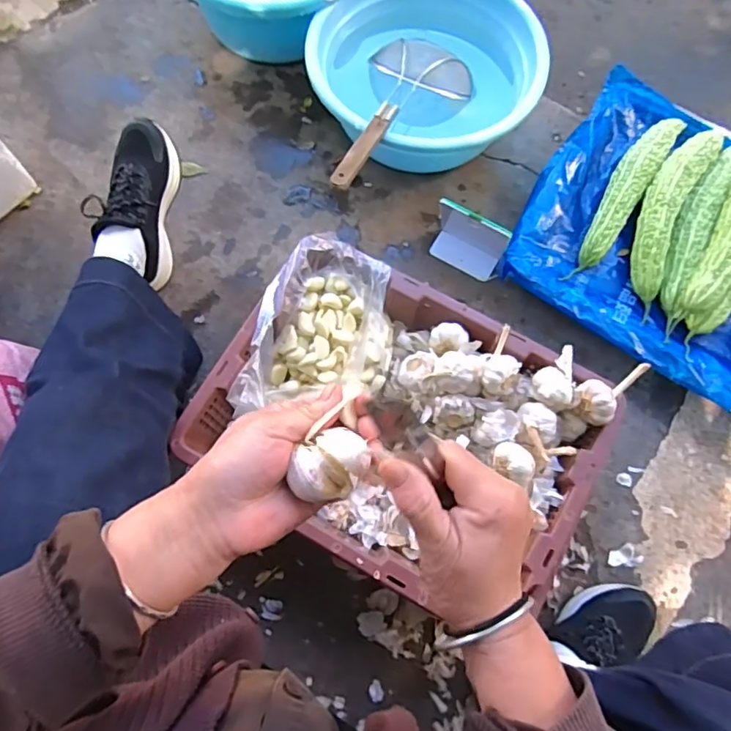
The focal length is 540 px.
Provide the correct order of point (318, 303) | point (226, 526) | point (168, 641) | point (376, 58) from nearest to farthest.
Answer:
point (226, 526) < point (168, 641) < point (318, 303) < point (376, 58)

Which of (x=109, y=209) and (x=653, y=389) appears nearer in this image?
(x=109, y=209)

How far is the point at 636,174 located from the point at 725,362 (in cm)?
32.7

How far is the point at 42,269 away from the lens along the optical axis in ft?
2.878

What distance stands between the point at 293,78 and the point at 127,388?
2.379 feet

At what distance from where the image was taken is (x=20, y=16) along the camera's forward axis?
1021 millimetres

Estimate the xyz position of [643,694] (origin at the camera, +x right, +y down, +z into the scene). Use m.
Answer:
(0.180, 0.214, 0.351)

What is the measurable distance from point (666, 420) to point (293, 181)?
0.719m

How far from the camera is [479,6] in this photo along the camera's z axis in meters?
0.887

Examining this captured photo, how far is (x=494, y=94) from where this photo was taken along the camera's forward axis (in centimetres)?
91.7

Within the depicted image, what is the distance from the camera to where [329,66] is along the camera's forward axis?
901mm

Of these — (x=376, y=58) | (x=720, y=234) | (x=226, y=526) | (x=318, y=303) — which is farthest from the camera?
(x=376, y=58)

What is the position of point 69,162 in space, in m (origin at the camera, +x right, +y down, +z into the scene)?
(-0.506, -0.347, 0.925)

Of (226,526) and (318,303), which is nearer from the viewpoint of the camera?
(226,526)

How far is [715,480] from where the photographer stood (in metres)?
0.806

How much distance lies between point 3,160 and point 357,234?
0.549 meters

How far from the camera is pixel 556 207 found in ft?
2.833

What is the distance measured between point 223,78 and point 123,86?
18.0 cm

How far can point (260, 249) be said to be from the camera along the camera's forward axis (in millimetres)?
888

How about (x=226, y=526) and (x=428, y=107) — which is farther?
(x=428, y=107)

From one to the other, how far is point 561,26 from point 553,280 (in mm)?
1567

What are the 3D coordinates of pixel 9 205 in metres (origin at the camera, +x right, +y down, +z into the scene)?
(-0.576, -0.259, 0.876)

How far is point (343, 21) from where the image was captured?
0.884 m
